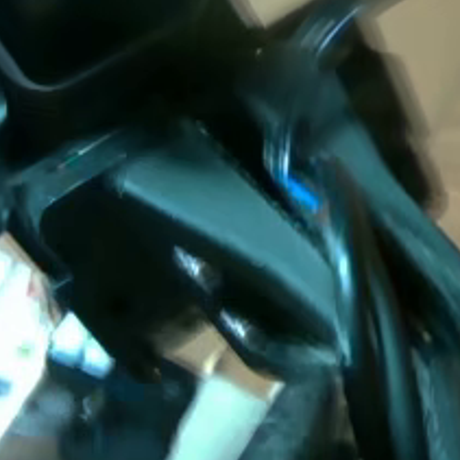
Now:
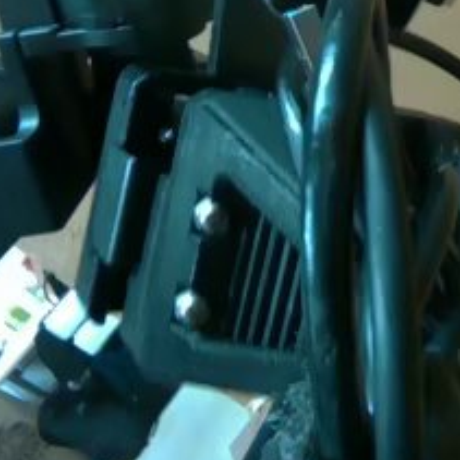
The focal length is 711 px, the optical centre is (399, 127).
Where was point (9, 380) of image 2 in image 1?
[24, 415]
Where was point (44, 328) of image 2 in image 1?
[51, 356]
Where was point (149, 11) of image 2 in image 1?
moved
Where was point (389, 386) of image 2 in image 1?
on the gripper
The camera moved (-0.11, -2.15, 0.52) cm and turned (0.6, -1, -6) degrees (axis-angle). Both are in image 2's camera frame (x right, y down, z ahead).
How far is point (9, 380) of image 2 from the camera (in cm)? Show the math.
In image 1: (24, 415)
Lens distortion: small
Corrected for the turn = (24, 415) rotated by (-0.6, 1, 6) degrees = (10, 381)
Disparity in x = 10 − 9 = 1 px, too small to triangulate
Depth by eye ≈ 332.8 cm
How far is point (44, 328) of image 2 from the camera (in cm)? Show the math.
In image 1: (51, 356)
Lens distortion: small
Corrected for the turn = (51, 356) rotated by (-0.6, 1, 6) degrees = (43, 325)
Disparity in y = 325 − 328 = -3 px, too small to triangulate
Depth by eye ≈ 137.0 cm
